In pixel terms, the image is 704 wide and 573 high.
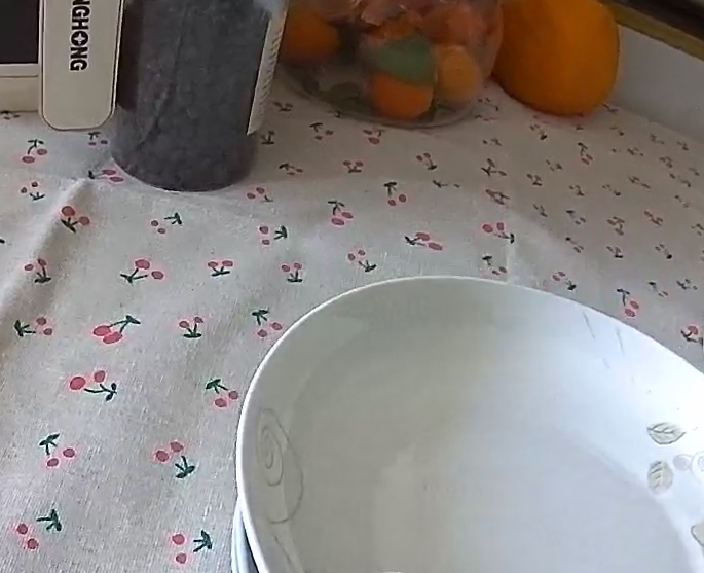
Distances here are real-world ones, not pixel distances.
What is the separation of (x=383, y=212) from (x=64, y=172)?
13.5 cm

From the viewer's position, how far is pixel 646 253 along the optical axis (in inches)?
14.57

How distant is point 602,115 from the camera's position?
495 millimetres

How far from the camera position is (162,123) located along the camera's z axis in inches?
11.41

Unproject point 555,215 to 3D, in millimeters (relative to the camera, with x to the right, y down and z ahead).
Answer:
(99, -37, 368)

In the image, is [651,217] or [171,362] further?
[651,217]

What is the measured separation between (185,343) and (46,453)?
5.9 cm

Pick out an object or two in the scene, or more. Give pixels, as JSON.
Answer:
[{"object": "rose-patterned plate", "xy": [538, 489]}]

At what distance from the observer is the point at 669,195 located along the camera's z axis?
43.4cm

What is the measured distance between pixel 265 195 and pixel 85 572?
180 mm

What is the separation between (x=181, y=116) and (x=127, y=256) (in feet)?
0.196

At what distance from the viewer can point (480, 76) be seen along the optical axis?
0.403m

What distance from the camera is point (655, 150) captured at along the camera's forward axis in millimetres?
481

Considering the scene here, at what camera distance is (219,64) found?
277 millimetres

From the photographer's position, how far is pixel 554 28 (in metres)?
0.434

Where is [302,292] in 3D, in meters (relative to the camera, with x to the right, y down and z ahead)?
(-0.018, 0.002, 0.276)

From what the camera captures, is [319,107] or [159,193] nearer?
[159,193]

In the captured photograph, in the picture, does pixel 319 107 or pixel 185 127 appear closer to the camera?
pixel 185 127
